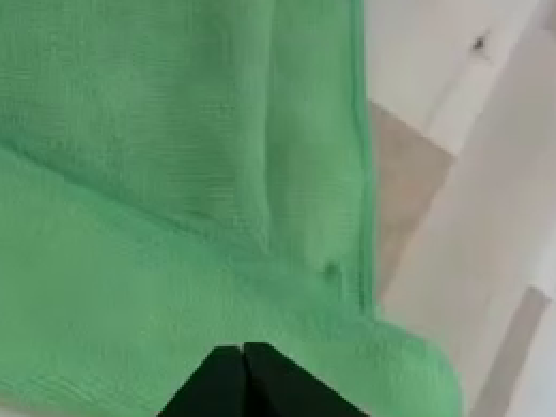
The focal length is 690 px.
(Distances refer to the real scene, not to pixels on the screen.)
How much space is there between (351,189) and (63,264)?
0.331 ft

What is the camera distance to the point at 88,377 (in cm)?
19.4

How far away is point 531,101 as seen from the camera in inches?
11.11

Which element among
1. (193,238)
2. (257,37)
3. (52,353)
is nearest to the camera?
(52,353)

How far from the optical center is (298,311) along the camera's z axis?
0.730 ft

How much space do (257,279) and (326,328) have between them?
0.027 meters

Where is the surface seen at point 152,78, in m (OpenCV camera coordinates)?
(-0.043, -0.044, 0.233)

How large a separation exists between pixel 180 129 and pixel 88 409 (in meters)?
0.095

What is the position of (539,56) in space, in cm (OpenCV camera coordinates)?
(10.0, -5.8, 29.1)

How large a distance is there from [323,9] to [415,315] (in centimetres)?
11.6

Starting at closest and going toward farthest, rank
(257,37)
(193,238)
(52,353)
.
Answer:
(52,353) < (193,238) < (257,37)

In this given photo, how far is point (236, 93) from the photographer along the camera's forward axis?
0.241 metres

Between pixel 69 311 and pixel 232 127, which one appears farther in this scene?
pixel 232 127

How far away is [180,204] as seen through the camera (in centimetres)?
22.1

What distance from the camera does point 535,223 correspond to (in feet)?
0.866

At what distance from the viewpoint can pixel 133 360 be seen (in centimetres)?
20.0

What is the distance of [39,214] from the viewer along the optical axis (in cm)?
20.5

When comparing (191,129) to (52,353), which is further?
(191,129)

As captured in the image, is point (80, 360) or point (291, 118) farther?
point (291, 118)

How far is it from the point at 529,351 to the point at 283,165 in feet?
0.342

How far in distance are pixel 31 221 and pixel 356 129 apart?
11.7cm

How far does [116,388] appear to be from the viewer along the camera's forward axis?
0.642 feet

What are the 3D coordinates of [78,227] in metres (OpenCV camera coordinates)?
(-0.062, 0.006, 0.207)
